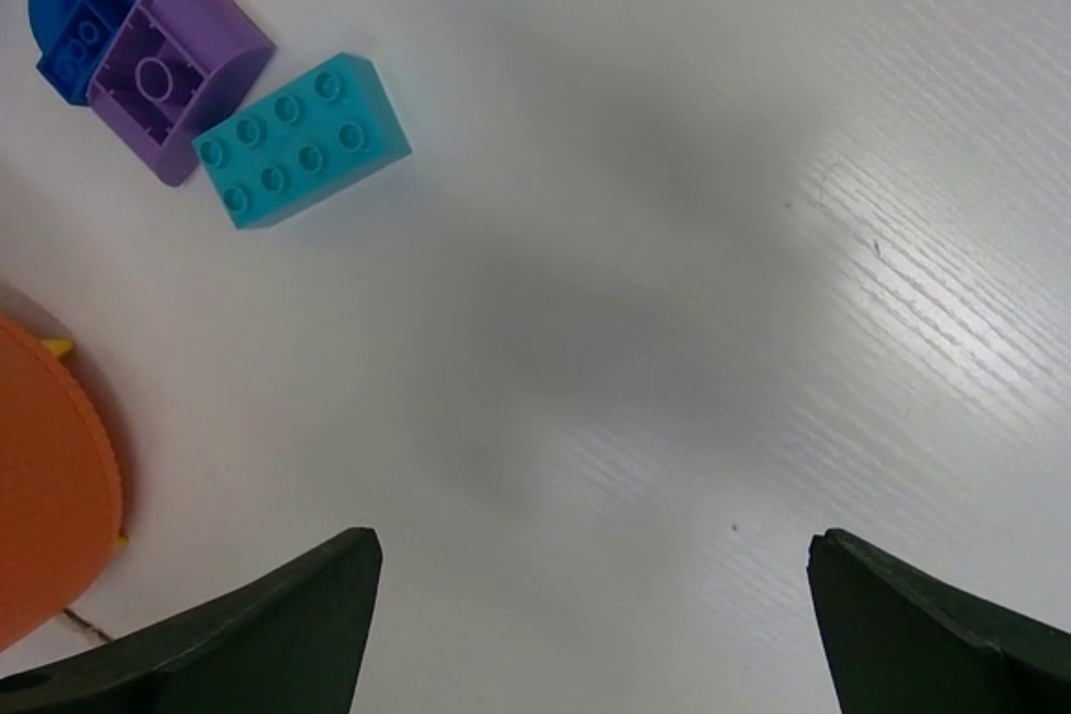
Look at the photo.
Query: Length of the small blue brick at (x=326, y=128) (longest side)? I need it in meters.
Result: Estimated 0.065 meters.
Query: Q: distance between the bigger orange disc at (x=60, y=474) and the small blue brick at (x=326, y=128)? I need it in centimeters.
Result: Estimated: 15.9 centimeters.
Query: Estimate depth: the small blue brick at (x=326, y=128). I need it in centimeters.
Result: Around 23.0 centimeters.
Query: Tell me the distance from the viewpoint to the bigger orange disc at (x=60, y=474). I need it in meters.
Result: Its depth is about 0.260 meters.
